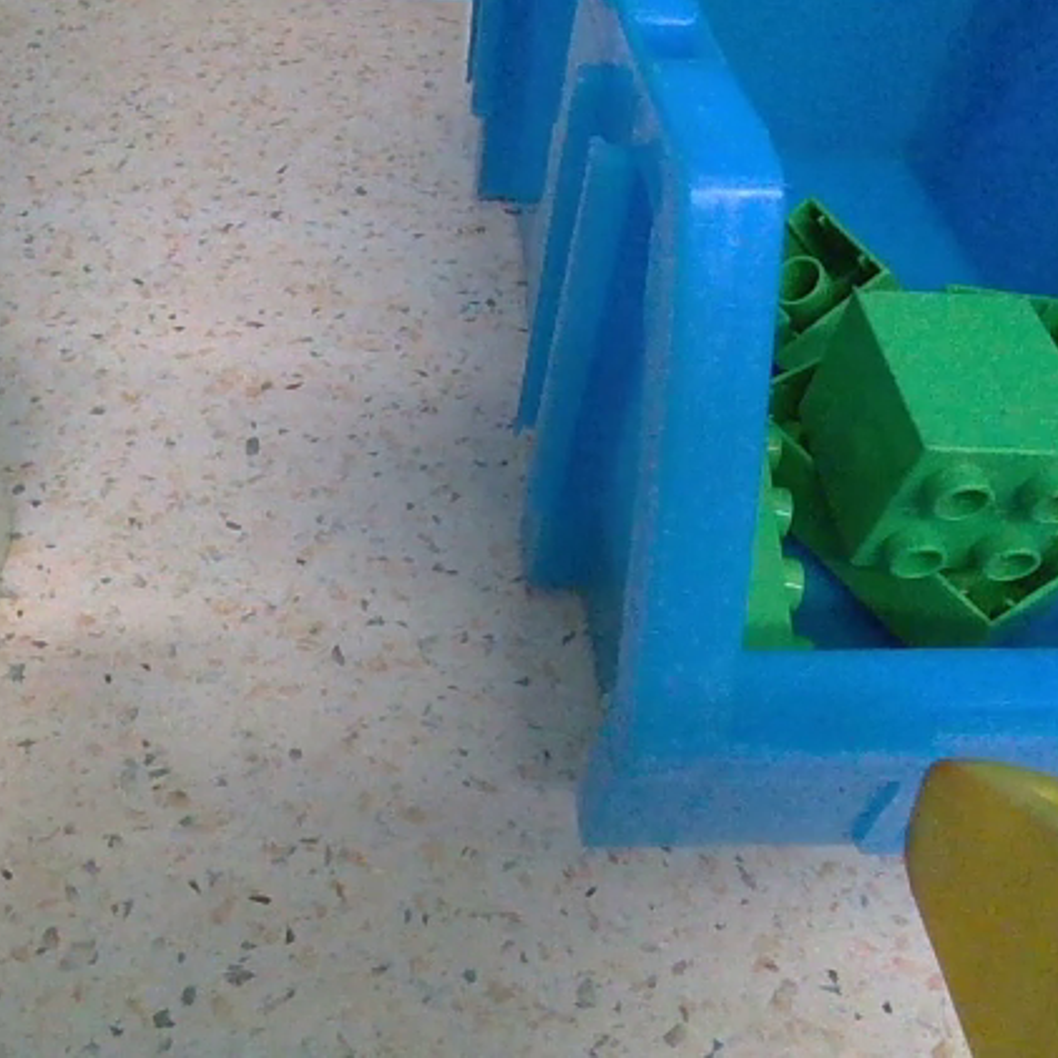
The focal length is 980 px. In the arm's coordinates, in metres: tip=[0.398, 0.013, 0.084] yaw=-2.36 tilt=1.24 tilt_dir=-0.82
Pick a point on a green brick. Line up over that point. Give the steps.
Green brick: pixel (956, 441)
Spot straight below the gripper: (391, 1018)
Gap right in the image ≈ 0.085 m
Gap up in the image ≈ 0.067 m
Image right, in the arm's axes = (cos(yaw), sin(yaw)) = (cos(-2.36), sin(-2.36)) = (-0.710, -0.704)
Image up, in the arm's axes = (-sin(yaw), cos(yaw)) = (0.704, -0.710)
Move = gap right × image right + gap up × image up = 0.085 × (-0.710, -0.704) + 0.067 × (0.704, -0.710) = (-0.013, -0.107) m
Target = tip + move = (0.398, 0.013) + (-0.013, -0.107) = (0.385, -0.094) m
Length of the move = √((-0.013)² + (-0.107)²) = 0.108 m
Lined up before moving (within 0.02 m)? 0.108 ≥ 0.02, so no
